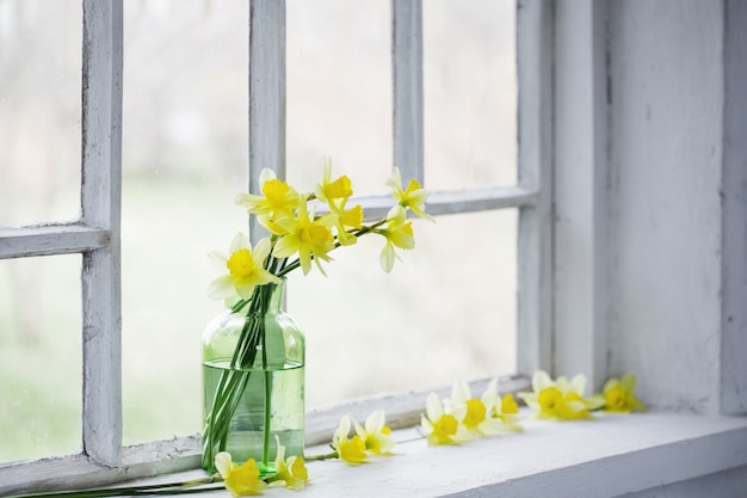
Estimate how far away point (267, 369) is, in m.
2.07
